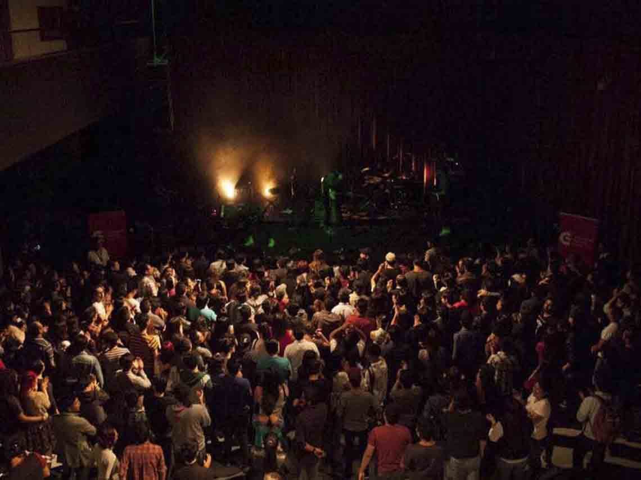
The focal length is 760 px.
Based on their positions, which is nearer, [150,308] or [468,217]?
[150,308]

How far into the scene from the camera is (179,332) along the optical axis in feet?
28.1

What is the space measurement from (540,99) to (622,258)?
418cm

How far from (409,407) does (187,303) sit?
3.61 metres

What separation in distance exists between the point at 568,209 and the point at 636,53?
382 centimetres

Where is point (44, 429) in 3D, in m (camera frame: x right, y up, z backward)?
(-2.64, -1.82, -7.29)

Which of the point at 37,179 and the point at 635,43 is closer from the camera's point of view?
the point at 635,43

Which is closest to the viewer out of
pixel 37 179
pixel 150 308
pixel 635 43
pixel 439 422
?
pixel 439 422

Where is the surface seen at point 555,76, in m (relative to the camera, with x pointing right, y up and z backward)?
(4.81, 3.34, -15.58)

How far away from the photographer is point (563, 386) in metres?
8.10

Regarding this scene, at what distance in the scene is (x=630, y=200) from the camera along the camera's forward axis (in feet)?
44.1

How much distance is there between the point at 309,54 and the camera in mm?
17984

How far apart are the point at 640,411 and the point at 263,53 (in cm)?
1223

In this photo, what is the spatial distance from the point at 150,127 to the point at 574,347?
39.7 feet

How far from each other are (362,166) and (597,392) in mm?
12184

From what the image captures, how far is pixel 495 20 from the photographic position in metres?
16.0

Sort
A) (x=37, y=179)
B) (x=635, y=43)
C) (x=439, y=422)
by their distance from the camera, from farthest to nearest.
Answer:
(x=37, y=179) > (x=635, y=43) > (x=439, y=422)

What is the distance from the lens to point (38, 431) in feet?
23.8

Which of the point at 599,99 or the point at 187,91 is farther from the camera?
the point at 187,91

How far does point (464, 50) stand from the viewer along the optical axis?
671 inches

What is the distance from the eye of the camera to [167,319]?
31.0ft

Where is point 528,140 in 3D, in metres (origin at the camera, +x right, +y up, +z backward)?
(4.58, 2.19, -16.75)

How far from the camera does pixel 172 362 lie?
775 centimetres
